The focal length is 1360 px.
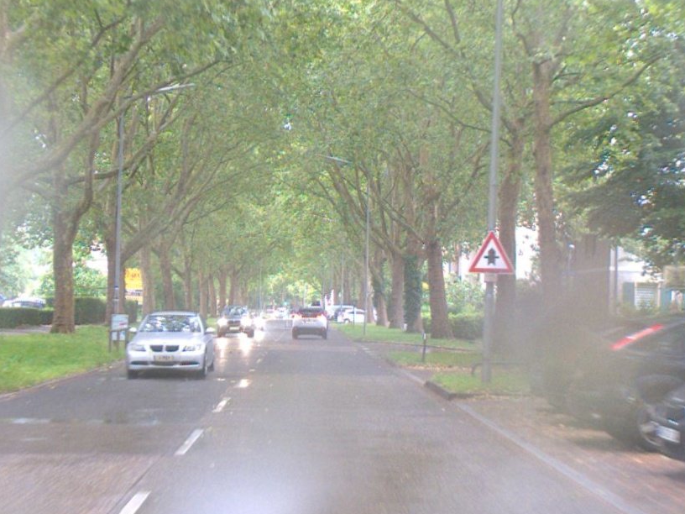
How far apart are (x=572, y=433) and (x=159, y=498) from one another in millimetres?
6882

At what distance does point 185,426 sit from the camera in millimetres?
17228

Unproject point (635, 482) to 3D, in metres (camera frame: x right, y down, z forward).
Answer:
(2.60, 1.90, 11.92)

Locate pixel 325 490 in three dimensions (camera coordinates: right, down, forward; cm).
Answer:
(-14, 187, 1133)

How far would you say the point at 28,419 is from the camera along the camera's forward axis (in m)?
18.9

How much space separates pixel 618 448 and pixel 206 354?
17.1m

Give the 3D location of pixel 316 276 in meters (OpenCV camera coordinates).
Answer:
(-0.46, 0.34, 24.25)

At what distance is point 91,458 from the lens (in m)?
13.5

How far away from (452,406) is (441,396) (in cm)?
239

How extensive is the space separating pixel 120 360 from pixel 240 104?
27.6m

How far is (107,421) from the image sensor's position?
17.4 m

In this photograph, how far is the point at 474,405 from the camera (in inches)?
826

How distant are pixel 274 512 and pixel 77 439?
573 cm

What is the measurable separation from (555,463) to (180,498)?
14.6ft

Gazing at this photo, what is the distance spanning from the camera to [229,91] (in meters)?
59.1

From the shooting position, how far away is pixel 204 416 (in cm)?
1874

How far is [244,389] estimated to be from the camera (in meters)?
24.9

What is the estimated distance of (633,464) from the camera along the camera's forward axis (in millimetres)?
13109
